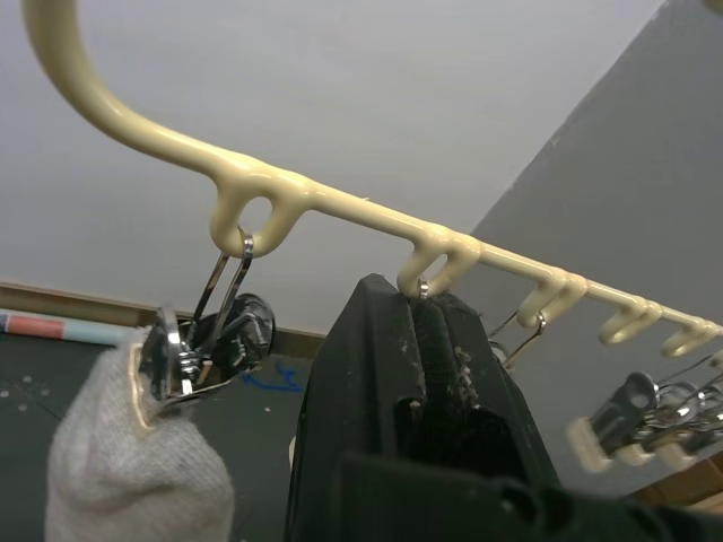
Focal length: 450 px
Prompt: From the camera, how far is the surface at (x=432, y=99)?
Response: 697 mm

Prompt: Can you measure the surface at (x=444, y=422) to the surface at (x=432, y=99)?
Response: 703 mm

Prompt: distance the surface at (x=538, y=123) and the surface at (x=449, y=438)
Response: 852 mm

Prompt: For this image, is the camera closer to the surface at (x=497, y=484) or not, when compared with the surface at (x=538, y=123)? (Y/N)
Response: Y

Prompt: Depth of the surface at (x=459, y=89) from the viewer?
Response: 696 mm

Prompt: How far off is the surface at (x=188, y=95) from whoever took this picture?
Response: 590 mm

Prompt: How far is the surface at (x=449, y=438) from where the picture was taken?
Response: 63 mm

